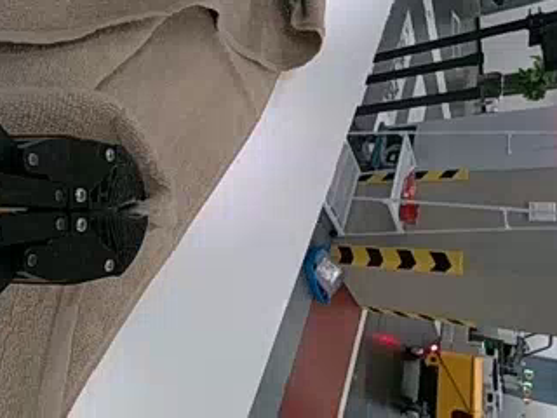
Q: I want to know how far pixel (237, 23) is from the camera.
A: 1.3 feet
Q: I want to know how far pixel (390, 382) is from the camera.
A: 12.4 feet
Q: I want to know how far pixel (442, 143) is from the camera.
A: 8.2 feet
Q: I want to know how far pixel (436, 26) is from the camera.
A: 21.4 feet
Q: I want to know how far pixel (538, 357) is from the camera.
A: 38.9 feet
